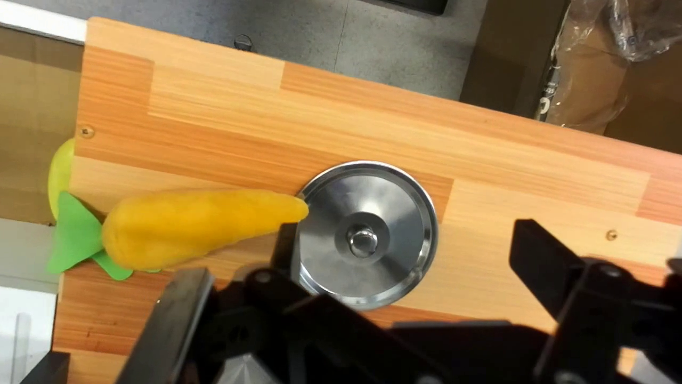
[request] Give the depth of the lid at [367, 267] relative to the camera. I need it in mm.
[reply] 256 millimeters.
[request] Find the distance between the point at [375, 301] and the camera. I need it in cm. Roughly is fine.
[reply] 26 centimeters.
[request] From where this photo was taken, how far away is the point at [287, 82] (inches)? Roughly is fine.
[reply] 9 inches.
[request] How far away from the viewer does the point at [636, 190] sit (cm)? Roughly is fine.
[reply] 27 centimeters.
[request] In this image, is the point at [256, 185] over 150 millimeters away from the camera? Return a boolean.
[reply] True
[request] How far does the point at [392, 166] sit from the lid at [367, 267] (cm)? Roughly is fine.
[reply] 7 centimeters.
